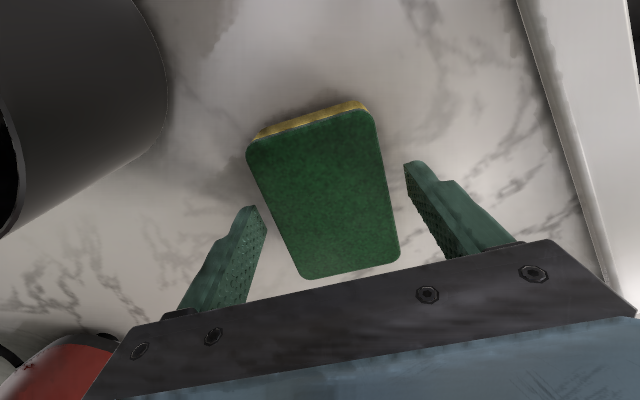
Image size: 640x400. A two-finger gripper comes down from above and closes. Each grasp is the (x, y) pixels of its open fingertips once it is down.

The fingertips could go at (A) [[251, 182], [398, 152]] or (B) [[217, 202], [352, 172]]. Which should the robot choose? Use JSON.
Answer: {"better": "A", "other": "finger_hits_object"}

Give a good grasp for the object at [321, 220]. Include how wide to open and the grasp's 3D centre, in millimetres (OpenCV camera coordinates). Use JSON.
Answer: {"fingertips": [[264, 207], [399, 171]], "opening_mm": 88, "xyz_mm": [6, -6, 164]}

